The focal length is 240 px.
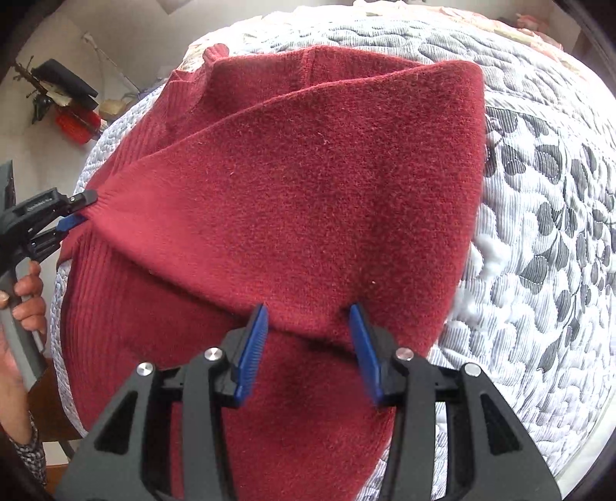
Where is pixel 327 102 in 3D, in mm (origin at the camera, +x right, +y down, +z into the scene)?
(12, -94, 127)

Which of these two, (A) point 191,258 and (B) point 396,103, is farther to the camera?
(A) point 191,258

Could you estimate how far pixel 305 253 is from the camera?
13.1cm

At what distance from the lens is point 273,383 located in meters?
0.125

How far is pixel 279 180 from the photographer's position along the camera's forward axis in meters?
0.141

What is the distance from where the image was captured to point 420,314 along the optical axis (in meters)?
0.103

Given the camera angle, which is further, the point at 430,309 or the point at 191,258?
the point at 191,258

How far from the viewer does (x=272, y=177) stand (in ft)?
0.471

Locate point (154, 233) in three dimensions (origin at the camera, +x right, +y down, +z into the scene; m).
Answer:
(-0.133, -0.017, 0.174)

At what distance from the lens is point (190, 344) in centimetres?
15.0

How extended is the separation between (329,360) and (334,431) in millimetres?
46

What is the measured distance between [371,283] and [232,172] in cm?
12.2

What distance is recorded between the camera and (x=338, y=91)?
4.87 inches

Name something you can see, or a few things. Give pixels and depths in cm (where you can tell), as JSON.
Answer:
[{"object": "quilted bedspread", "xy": [539, 231]}, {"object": "dark red knitted sweater", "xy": [308, 193], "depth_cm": 13.2}, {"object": "red crate", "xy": [75, 123]}]

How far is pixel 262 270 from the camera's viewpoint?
0.138 metres

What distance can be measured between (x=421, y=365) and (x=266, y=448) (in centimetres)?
12.3

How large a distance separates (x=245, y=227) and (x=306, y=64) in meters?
0.132
